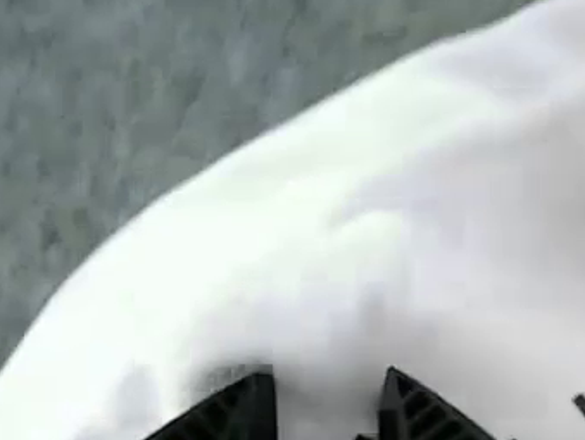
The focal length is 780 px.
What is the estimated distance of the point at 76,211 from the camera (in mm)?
135

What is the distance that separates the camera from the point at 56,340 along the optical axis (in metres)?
0.137

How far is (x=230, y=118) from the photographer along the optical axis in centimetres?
13.7

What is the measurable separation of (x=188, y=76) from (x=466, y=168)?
0.165 ft

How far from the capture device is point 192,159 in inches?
5.38

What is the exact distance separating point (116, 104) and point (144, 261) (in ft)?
0.089

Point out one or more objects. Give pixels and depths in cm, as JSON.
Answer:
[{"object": "white shirt", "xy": [518, 178], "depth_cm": 14.0}]

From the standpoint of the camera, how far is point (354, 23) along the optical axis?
13.8cm

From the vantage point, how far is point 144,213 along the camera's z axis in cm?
13.7

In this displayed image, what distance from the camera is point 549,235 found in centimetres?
14.1

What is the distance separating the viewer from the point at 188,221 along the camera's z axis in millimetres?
138

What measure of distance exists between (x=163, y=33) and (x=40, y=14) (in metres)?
0.019

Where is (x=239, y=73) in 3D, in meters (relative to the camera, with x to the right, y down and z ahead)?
(-0.009, -0.025, 0.136)

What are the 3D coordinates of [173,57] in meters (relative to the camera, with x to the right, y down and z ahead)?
(-0.020, -0.027, 0.133)
